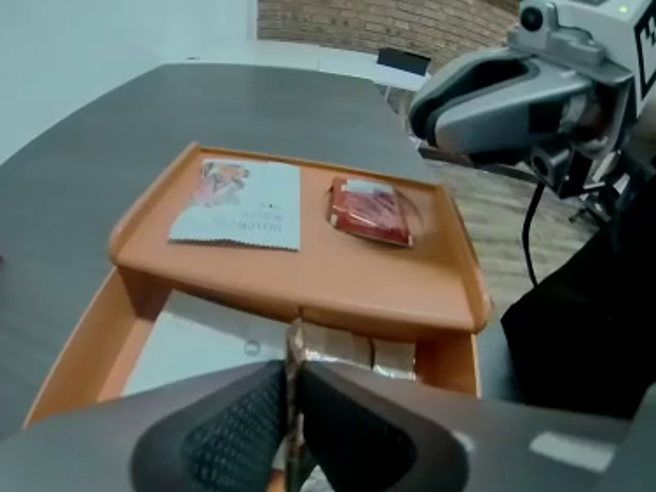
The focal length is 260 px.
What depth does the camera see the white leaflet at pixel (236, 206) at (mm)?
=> ~178 mm
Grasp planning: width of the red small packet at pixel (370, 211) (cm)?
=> ~5.7 cm
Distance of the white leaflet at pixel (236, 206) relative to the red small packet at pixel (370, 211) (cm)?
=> ~9.5 cm
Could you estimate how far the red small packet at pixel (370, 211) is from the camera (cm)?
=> ~18.7 cm
